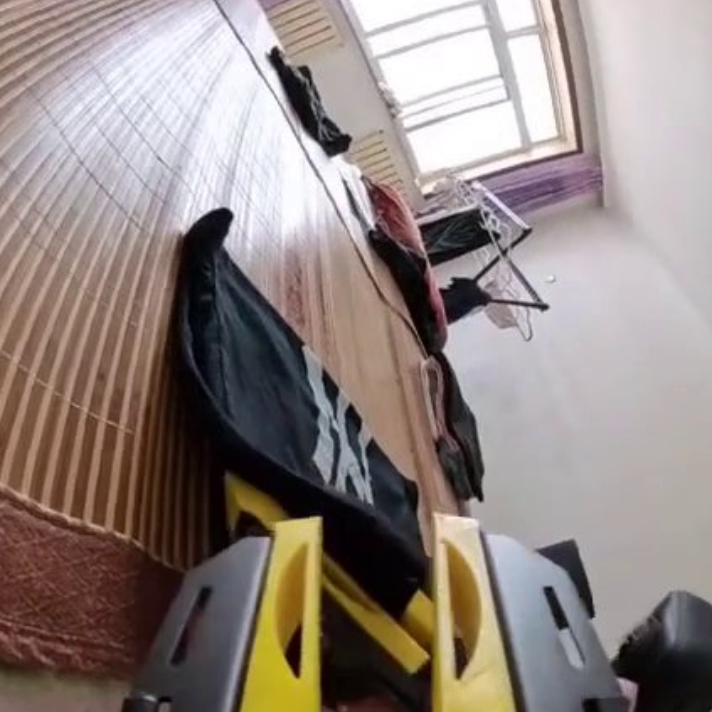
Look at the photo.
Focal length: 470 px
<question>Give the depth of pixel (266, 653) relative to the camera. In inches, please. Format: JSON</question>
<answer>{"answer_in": 2.8}</answer>
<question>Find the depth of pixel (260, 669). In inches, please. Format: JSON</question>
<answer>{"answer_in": 2.7}</answer>
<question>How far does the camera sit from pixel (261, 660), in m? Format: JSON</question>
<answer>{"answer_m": 0.069}</answer>
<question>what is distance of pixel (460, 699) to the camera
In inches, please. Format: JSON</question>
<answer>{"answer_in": 2.4}</answer>
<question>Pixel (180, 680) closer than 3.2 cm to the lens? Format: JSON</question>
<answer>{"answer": false}</answer>
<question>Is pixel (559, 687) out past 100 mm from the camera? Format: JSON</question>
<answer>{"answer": false}</answer>
